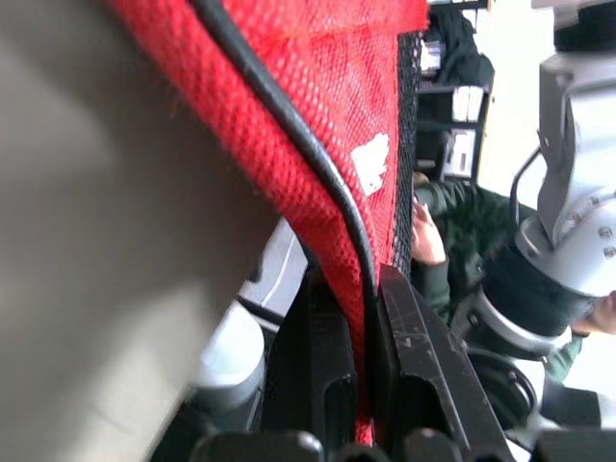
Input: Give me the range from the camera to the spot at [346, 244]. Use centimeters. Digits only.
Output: 6.3
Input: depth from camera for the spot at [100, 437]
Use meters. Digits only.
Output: 0.089
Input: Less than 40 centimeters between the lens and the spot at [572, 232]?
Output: yes
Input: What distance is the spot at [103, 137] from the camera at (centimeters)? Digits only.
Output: 7.7
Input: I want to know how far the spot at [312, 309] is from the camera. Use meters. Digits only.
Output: 0.067
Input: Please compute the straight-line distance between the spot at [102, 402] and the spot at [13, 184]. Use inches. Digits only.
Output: 2.1
